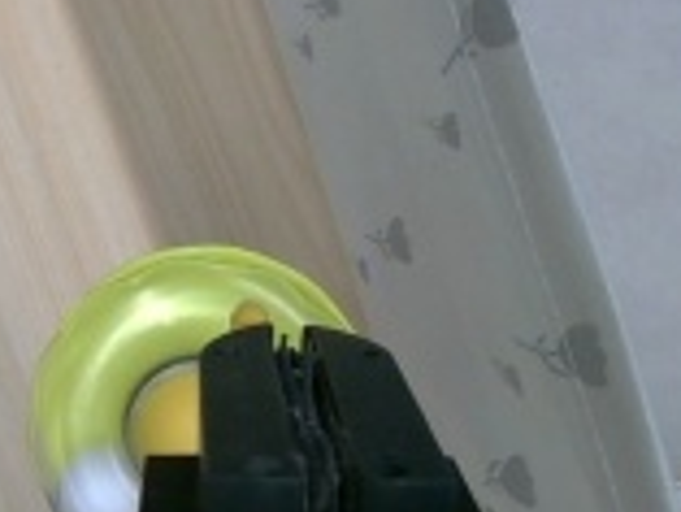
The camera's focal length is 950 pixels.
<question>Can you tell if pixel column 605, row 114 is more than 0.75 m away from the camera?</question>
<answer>No</answer>
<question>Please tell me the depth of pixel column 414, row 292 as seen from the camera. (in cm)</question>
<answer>36.8 cm</answer>
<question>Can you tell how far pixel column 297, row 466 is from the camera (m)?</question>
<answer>0.082 m</answer>
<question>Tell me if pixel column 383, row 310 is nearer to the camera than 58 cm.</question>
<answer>Yes</answer>
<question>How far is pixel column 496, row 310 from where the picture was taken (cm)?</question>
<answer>30.7 cm</answer>
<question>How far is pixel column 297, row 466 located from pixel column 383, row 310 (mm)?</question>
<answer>325 mm</answer>
